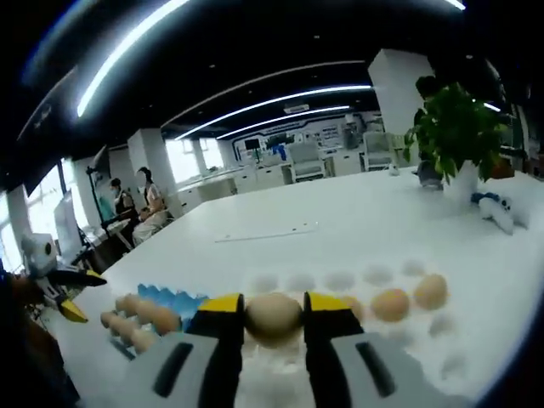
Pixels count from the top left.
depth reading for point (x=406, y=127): 205.0 centimetres
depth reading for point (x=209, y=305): 8.1 centimetres
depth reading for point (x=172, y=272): 37.6 centimetres
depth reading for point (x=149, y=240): 67.0 centimetres
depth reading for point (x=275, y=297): 10.7 centimetres
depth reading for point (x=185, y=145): 537.3 centimetres
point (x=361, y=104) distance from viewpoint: 501.9 centimetres
